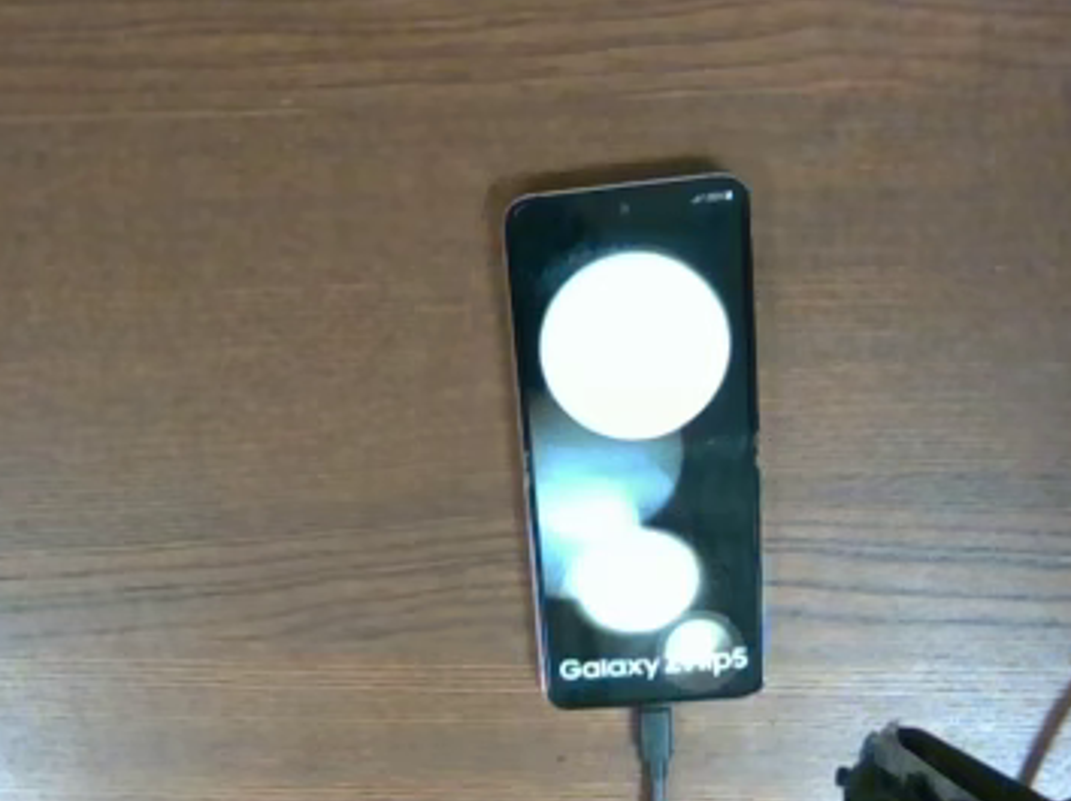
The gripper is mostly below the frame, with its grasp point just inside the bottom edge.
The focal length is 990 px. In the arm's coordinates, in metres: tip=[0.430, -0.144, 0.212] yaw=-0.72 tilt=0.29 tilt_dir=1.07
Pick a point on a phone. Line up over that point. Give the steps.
Phone: at (627, 255)
Spot straight below the gripper: (461, 412)
Error right in the image ~ 0.048 m
Error up in the image ~ 0.050 m
Image right, in the arm's axes = (cos(yaw), sin(yaw)) = (cos(-0.72), sin(-0.72)) = (0.752, -0.659)
Image up, in the arm's axes = (-sin(yaw), cos(yaw)) = (0.659, 0.752)
Move = error right * image right + error up * image up = 0.048 * (0.752, -0.659) + 0.050 * (0.659, 0.752) = (0.069, 0.006) m
Goal = tip + move = (0.430, -0.144) + (0.069, 0.006) = (0.499, -0.138) m
Length of the move = sqrt(0.069**2 + 0.006**2) = 0.069 m
Already lined up (within 0.02 m)? 0.069 >= 0.02, so no
